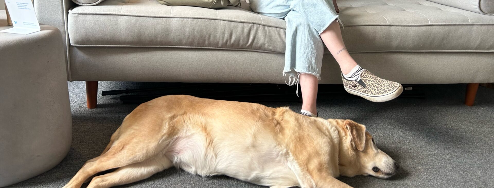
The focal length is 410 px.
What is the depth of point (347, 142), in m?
1.523
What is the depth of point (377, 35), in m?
1.893
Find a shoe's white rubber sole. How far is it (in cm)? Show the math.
Position in the image: (378, 97)
Edges: (345, 89), (400, 94)
Apparent span = sqrt((400 - 345)**2 + (94 - 89)**2) = 55 px
Physical span ~ 22.2 cm
Depth = focal length * physical span / apparent span = 410 * 22.2 / 55 = 165.5 cm
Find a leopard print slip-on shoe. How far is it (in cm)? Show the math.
Position in the image: (372, 87)
Edges: (343, 82), (402, 91)
Apparent span = sqrt((402 - 343)**2 + (91 - 82)**2) = 60 px
Physical span ~ 24.4 cm
Depth = focal length * physical span / apparent span = 410 * 24.4 / 60 = 166.7 cm
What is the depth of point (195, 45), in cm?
177.2
